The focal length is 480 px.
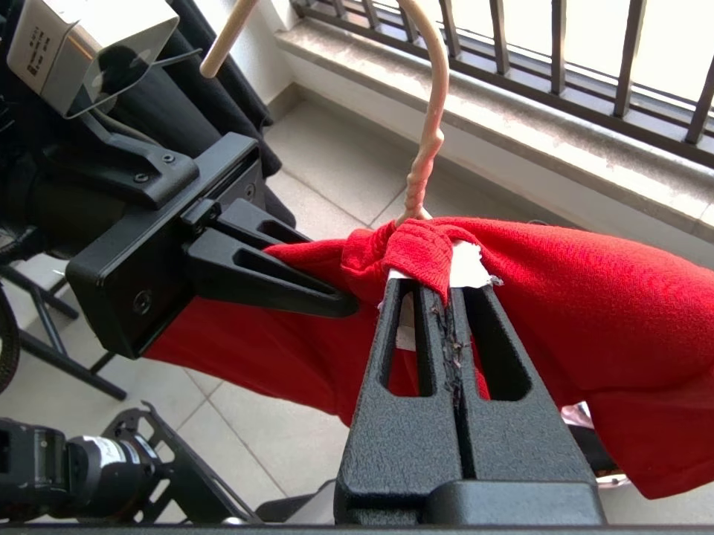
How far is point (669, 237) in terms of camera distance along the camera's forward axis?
82.0 centimetres

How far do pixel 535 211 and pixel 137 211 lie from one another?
105.7 centimetres

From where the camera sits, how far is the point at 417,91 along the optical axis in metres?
1.108

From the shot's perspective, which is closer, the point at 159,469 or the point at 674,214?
the point at 159,469

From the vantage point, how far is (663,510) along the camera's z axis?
790mm

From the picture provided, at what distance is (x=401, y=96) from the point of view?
1.153 metres

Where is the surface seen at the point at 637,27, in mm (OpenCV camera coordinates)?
(417, -358, 679)

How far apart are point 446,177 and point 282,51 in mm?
696

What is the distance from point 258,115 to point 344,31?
70.3 centimetres

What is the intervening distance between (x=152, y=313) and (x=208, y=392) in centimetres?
114.0

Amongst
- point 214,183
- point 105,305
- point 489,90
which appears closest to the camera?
point 105,305

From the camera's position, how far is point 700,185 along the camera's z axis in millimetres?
758

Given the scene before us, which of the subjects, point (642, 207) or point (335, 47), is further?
point (335, 47)

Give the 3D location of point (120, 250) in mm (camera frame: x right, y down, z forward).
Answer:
(-87, -7, 185)

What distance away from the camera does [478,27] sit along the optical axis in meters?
1.019

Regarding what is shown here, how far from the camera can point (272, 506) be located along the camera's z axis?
0.815 metres

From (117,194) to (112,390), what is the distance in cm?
129.2

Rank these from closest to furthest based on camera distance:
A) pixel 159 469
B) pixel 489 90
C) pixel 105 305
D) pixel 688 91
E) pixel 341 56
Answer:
pixel 105 305, pixel 159 469, pixel 688 91, pixel 489 90, pixel 341 56

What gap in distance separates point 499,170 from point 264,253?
0.981 m

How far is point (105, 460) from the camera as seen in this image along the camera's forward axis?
561mm

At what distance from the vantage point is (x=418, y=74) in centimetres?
113.2

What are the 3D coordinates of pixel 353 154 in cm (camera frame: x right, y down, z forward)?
(-0.8, -35.0, 148.7)

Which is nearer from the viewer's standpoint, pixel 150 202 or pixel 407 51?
pixel 150 202
